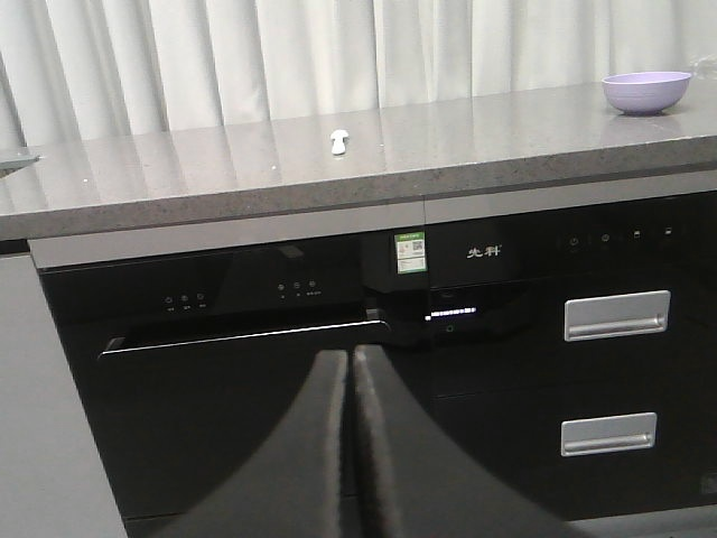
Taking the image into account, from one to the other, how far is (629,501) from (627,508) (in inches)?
0.67

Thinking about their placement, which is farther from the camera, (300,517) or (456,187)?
(456,187)

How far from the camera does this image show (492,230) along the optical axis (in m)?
0.84

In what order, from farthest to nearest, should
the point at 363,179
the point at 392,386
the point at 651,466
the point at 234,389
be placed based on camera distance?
the point at 651,466 → the point at 234,389 → the point at 363,179 → the point at 392,386

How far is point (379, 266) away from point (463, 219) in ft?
0.48

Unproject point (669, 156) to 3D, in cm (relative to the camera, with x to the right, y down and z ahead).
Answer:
(45.0, -12.3, 77.8)

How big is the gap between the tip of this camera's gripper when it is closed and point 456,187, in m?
0.71

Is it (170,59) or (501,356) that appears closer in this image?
(501,356)

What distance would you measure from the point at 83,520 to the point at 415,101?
1.14m

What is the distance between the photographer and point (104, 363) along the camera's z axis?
888 mm

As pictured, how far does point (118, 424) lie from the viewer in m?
0.93

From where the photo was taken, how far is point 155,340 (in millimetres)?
884

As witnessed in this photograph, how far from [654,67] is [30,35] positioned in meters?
1.49

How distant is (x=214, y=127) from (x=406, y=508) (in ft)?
4.59

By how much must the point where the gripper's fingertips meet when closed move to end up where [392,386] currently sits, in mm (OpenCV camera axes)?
(8, -6, -27)

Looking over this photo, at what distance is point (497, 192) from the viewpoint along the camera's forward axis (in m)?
0.82

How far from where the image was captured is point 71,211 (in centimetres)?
80.2

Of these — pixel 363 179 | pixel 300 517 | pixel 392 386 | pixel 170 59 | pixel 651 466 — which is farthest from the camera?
pixel 170 59

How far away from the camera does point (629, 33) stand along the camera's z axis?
1.34m

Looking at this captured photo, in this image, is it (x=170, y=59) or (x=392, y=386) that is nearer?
(x=392, y=386)

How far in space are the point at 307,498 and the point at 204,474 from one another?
101.9 cm

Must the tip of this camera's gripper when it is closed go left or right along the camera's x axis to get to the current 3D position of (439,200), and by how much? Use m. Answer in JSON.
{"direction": "right", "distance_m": 0.140}

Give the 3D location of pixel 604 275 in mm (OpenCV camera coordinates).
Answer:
(402, 47, 869)

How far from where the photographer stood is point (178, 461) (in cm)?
96.9

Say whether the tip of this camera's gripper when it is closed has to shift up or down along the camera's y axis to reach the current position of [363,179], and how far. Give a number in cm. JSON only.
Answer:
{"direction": "up", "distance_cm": 12.3}

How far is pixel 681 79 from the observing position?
88.4 centimetres

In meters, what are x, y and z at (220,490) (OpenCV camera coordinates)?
(-0.015, 0.030, 0.068)
